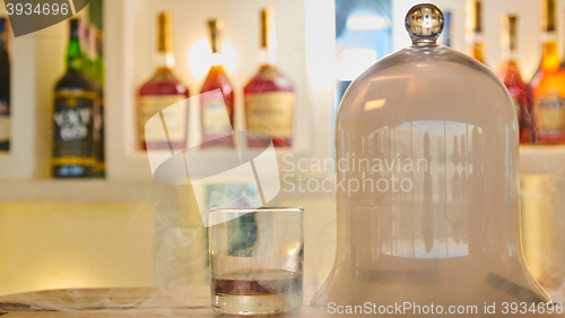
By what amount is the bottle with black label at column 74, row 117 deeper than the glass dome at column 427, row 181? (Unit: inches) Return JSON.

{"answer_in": 21.4}

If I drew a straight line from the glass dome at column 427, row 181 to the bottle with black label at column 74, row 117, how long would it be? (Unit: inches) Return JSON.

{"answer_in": 29.1}

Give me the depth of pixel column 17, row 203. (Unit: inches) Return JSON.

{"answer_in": 41.3}

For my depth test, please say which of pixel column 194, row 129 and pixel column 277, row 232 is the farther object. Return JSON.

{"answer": "pixel column 194, row 129"}

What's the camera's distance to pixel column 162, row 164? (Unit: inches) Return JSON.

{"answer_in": 40.4}

